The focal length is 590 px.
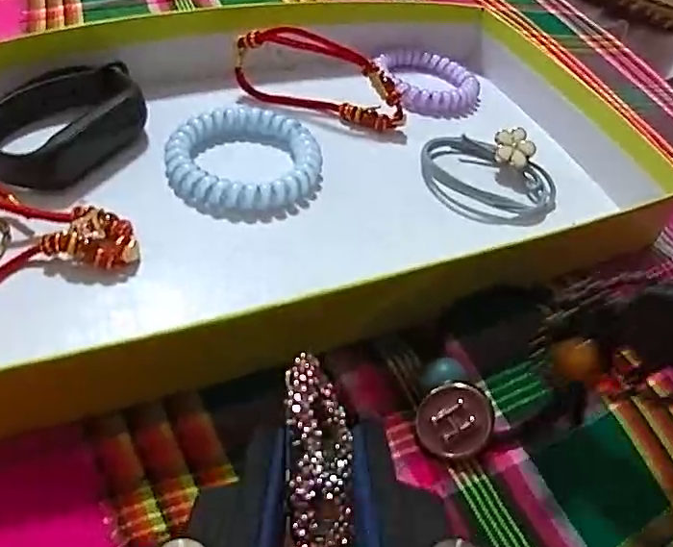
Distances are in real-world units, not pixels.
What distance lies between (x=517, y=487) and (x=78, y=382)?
0.373 ft

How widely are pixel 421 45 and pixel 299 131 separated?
4.33 inches

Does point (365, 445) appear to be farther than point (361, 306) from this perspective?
No

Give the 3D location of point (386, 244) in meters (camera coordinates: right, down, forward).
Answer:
(0.016, -0.009, 0.194)

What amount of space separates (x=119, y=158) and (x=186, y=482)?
120 millimetres

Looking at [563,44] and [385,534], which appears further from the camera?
[563,44]

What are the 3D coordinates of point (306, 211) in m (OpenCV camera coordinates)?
(-0.010, -0.021, 0.197)

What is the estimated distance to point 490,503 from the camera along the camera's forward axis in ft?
0.467

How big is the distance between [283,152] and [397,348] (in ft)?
0.294

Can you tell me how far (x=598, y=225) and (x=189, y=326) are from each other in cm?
13.3

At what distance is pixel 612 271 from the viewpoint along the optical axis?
0.209 metres

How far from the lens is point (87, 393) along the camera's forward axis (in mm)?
124

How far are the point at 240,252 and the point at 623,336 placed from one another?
11.2 cm

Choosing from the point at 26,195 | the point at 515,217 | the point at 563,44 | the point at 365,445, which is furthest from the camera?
the point at 563,44

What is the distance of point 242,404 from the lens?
14.8 centimetres

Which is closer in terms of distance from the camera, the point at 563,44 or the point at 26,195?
the point at 26,195

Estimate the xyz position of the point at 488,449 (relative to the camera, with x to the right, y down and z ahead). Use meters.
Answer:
(0.042, 0.048, 0.153)

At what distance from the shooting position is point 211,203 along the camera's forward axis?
18.7 centimetres

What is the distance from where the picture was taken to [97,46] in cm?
21.0

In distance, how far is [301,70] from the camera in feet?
0.844

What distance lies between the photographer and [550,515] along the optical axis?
142mm

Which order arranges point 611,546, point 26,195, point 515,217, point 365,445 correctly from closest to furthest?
point 365,445 < point 611,546 < point 26,195 < point 515,217

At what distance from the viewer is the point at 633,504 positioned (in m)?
0.147
